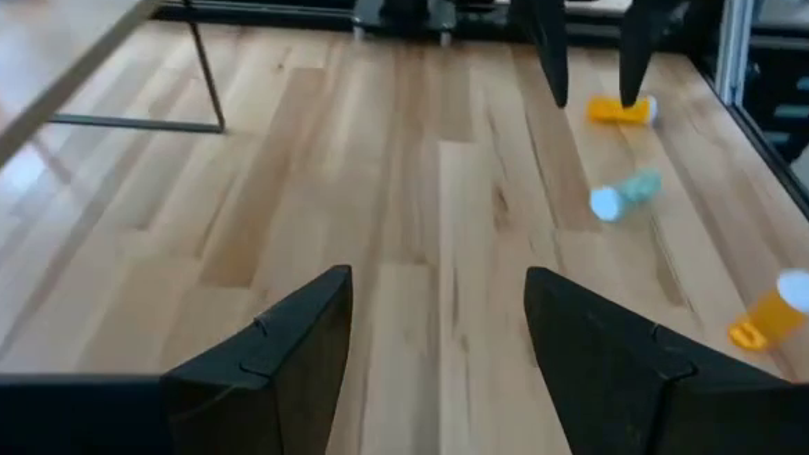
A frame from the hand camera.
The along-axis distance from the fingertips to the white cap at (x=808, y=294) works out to 12.9 centimeters.
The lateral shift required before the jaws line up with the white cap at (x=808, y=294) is 22.2 centimeters to the right.
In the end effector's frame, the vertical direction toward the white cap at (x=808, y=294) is down.
